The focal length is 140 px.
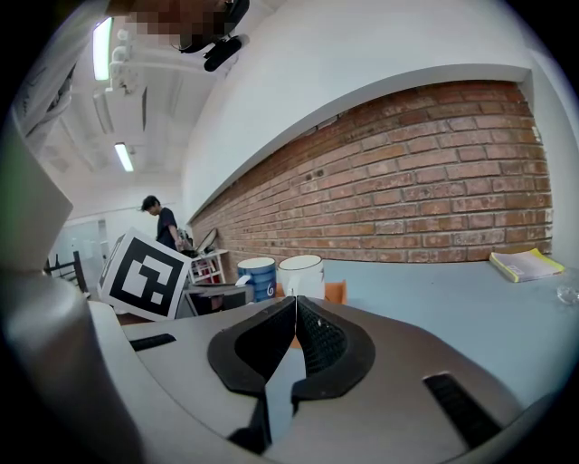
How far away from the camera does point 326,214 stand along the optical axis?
2.134ft

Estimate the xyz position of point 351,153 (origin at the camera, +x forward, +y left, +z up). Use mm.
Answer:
(518, -242, 329)

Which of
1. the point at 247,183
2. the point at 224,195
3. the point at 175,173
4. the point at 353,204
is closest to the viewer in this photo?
the point at 353,204

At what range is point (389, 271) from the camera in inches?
16.70

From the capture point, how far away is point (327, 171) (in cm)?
60.9

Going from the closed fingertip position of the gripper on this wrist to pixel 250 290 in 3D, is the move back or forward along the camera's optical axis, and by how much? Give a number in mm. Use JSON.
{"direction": "forward", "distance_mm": 79}

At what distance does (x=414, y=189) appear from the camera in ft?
1.272

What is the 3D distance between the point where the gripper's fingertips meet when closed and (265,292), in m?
0.160

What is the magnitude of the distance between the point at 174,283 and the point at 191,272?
163.4 centimetres

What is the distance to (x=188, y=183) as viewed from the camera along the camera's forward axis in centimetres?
232.1

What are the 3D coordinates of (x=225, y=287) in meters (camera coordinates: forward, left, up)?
(0.160, 0.090, -0.074)

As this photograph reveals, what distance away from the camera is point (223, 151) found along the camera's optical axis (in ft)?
3.365

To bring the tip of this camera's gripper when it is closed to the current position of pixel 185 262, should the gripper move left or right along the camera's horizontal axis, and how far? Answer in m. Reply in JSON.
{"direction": "left", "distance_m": 0.091}

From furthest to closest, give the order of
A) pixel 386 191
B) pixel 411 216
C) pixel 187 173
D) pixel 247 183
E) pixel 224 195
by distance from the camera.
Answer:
pixel 187 173
pixel 224 195
pixel 247 183
pixel 386 191
pixel 411 216

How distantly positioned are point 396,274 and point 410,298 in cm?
14.6

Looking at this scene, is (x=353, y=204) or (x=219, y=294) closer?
(x=219, y=294)

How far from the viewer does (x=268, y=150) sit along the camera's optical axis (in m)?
0.726

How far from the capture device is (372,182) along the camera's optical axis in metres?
0.487

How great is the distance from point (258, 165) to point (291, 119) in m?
0.489

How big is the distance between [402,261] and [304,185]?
22.71 inches

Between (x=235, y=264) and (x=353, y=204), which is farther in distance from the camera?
(x=235, y=264)

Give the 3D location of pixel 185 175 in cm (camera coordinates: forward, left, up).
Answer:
(266.0, 265.3, 133.3)

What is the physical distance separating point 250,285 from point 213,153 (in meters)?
1.577

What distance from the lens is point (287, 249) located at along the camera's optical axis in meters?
0.872

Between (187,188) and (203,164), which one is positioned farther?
(187,188)

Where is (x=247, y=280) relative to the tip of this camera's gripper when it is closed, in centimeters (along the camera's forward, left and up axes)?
(12.7, 7.9, -3.8)

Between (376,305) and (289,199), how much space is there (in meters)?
0.673
